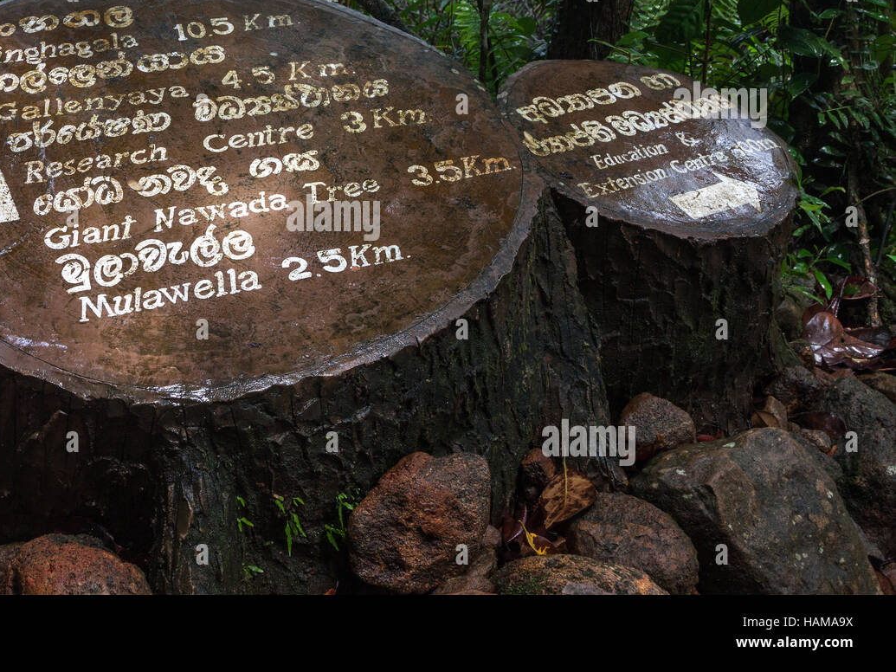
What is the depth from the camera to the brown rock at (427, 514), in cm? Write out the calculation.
Opposite edges: (347, 523), (488, 523)
True size parallel to the image plane: about 28.2 cm
Size in the image = 488 - 347 = 141 px
Focal length: about 900 px
Depth = focal length * true size / size in the image = 900 * 28.2 / 141 = 180.0 cm
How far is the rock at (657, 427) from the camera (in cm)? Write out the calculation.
Opposite edges: (635, 451), (695, 427)
True size parallel to the image plane: about 17.0 cm
Size in the image = sqrt((695 - 635)^2 + (451 - 427)^2) = 65 px
Depth = focal length * true size / size in the image = 900 * 17.0 / 65 = 235.4 cm
